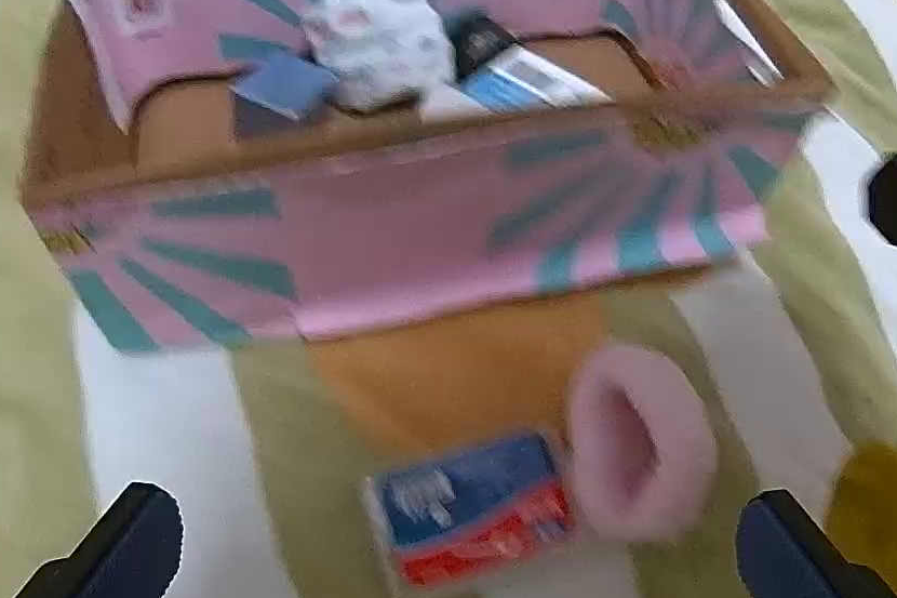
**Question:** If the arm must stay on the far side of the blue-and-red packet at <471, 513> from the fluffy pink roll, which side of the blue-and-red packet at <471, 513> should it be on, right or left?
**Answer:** left

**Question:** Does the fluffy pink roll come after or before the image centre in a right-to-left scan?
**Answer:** before

